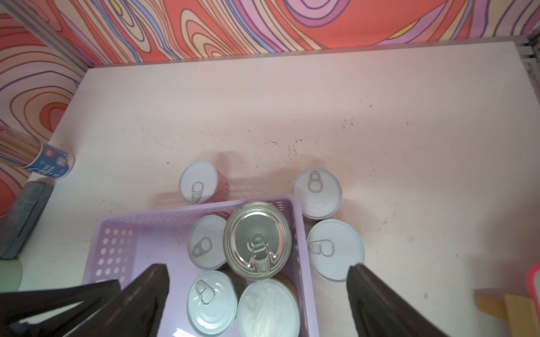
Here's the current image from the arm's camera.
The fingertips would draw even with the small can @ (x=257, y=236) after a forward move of 11.5 centimetres.
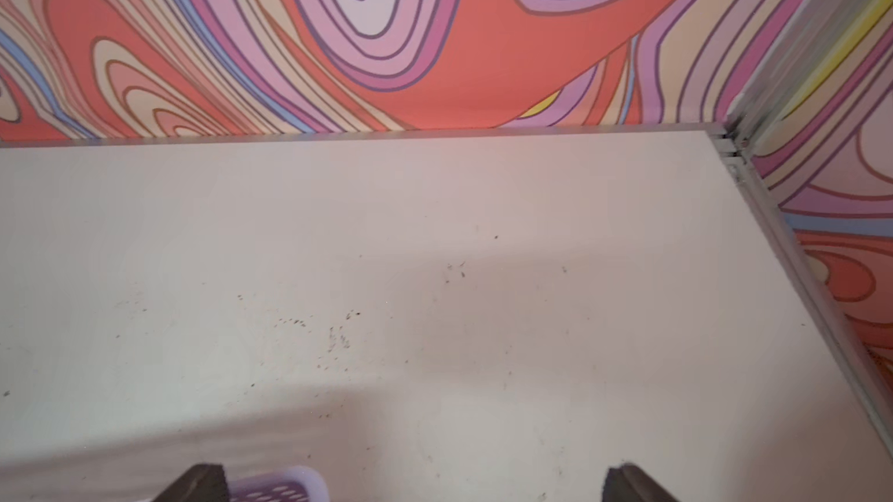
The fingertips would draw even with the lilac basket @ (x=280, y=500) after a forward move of 7.4 centimetres.
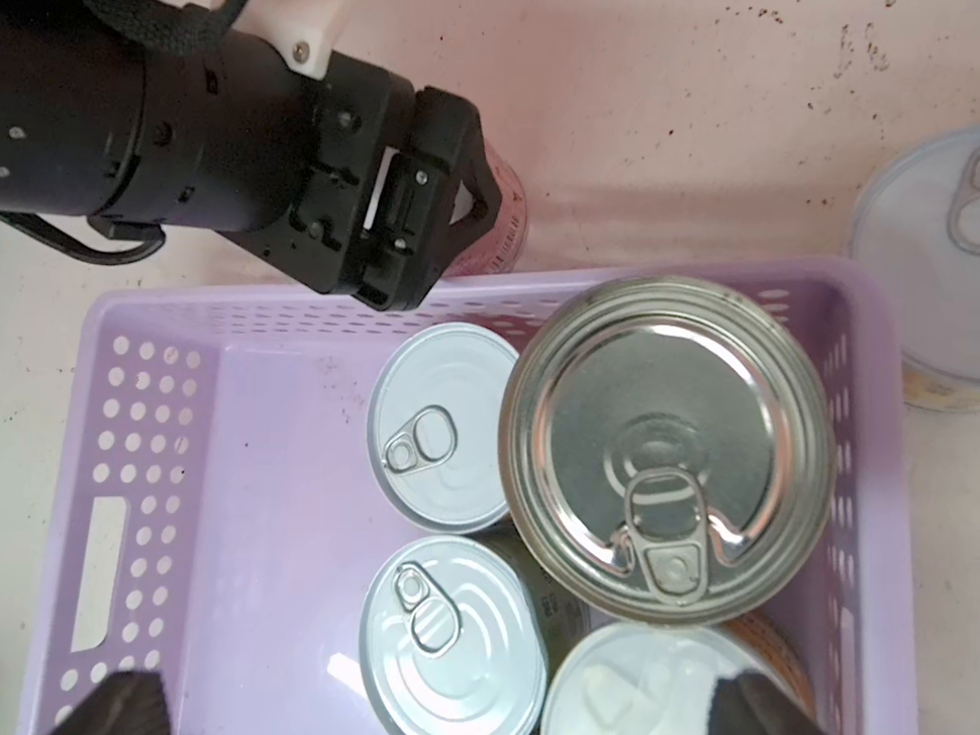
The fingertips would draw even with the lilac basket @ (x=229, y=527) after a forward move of 23.2 centimetres.
